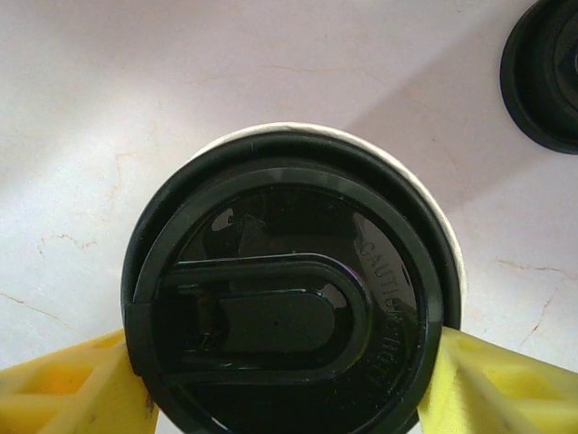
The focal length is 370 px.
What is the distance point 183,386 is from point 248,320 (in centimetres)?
2.1

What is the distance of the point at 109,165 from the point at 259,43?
0.109 meters

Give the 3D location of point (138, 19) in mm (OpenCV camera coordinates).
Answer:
(-83, -109, 199)

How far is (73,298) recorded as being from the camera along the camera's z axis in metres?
0.216

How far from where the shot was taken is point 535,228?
0.664 ft

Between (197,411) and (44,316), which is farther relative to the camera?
(44,316)

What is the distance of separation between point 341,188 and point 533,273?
0.180m

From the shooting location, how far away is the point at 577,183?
199 millimetres

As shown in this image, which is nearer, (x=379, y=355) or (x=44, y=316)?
(x=379, y=355)

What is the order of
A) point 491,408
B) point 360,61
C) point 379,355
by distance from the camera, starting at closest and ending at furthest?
point 491,408, point 379,355, point 360,61

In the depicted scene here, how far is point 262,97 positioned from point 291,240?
13.8cm

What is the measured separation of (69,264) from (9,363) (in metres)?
0.076

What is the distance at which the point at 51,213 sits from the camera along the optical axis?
0.695 ft

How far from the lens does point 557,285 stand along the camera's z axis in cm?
20.5

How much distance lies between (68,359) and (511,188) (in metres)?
0.215

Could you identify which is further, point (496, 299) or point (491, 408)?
point (496, 299)

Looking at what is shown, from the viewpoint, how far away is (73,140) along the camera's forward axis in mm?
207

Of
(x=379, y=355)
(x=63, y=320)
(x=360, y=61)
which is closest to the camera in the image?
(x=379, y=355)

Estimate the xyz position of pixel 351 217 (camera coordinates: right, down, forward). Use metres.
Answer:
(0.014, 0.000, 0.084)

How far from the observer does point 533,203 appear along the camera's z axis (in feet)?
0.659

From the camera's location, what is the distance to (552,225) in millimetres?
202

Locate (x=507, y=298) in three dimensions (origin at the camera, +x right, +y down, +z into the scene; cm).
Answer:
(12.4, 4.6, 20.7)

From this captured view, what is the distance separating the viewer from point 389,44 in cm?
19.6
